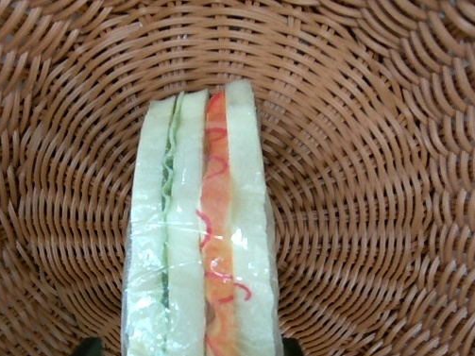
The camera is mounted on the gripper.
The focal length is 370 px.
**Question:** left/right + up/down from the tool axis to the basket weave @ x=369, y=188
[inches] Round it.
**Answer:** Right: 3 inches, up: 3 inches.

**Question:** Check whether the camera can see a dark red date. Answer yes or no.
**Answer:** No.

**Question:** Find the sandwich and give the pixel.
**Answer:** x=199, y=284

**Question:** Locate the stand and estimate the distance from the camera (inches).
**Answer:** Not found.

